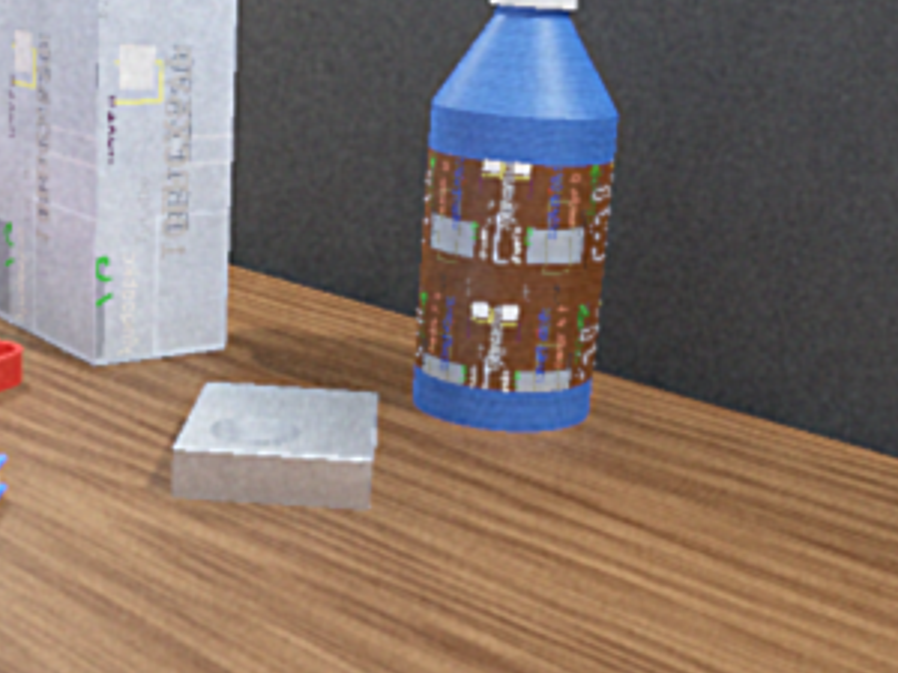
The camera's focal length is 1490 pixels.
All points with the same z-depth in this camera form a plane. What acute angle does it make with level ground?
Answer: Approximately 76°.
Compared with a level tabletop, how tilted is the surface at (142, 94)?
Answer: Approximately 90°.
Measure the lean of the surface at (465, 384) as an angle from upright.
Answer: Approximately 1°.
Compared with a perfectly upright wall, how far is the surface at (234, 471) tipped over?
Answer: Approximately 0°.
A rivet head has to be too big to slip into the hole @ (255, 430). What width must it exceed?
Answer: Approximately 28 mm.
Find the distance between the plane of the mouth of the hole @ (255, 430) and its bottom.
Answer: Approximately 8 mm.
